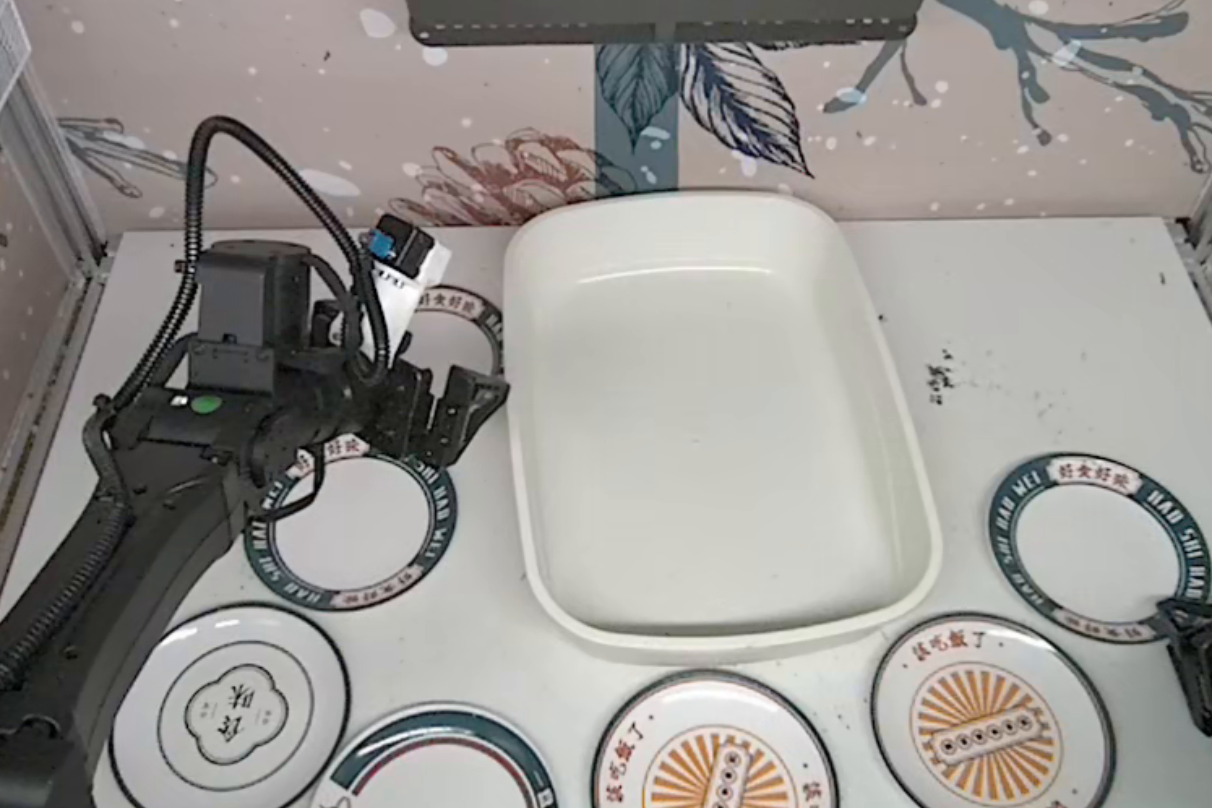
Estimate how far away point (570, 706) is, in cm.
90.7
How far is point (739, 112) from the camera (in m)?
1.182
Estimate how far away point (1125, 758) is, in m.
0.884
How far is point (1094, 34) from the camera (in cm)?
110.3
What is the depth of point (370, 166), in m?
1.218
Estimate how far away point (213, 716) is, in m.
0.908
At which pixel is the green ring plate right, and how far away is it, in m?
(1097, 547), 0.993 m
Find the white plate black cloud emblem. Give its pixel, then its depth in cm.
(227, 717), 90.5 cm
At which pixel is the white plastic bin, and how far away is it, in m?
(716, 445), 1.059 m
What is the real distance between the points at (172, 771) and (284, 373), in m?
0.373
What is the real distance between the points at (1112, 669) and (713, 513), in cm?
33.6
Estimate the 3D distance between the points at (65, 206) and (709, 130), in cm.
66.5
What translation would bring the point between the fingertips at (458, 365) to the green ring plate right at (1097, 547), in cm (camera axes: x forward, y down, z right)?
13.8, 15.6, 52.3
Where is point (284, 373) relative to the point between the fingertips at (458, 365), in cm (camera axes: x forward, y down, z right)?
-15.2, 0.1, -8.7
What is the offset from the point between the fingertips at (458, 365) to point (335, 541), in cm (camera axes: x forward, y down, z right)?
14.5, 15.2, -12.0
